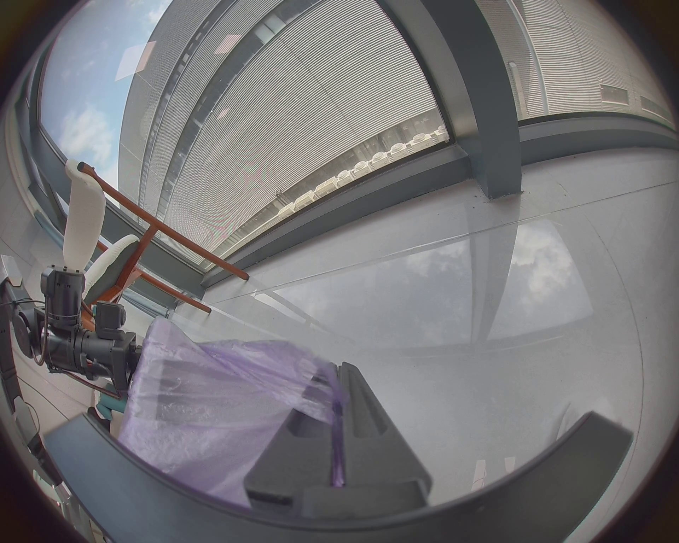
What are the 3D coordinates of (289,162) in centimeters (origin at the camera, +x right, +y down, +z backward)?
(-12.3, -28.0, -41.8)

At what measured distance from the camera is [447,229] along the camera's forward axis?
0.26m

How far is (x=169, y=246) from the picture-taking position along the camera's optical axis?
87.0 centimetres

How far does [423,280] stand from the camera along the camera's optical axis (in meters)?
0.25

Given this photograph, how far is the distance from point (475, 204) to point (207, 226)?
894 millimetres

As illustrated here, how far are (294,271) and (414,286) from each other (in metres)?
0.32

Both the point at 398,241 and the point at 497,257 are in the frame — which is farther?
the point at 398,241

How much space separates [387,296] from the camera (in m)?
0.27

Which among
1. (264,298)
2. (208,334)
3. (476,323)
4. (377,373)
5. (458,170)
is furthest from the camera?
(208,334)

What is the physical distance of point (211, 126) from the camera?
0.34 m

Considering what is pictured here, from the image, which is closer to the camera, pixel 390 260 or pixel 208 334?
pixel 390 260

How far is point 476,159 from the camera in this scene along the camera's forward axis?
0.22 metres

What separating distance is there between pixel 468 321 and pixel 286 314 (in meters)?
0.35

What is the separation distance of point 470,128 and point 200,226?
0.93 m

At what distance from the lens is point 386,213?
1.220 ft

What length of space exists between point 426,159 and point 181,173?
73.2 cm

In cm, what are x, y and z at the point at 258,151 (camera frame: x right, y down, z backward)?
(-20.2, -31.0, -39.7)

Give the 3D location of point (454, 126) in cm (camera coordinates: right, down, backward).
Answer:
(21.6, -26.9, -24.5)

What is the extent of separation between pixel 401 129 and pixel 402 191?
135mm

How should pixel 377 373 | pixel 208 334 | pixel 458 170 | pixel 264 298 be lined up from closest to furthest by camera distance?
pixel 377 373
pixel 458 170
pixel 264 298
pixel 208 334

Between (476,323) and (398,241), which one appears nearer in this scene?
(476,323)

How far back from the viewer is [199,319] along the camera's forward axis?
0.84 meters

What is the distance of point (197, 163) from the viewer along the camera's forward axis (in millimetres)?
427
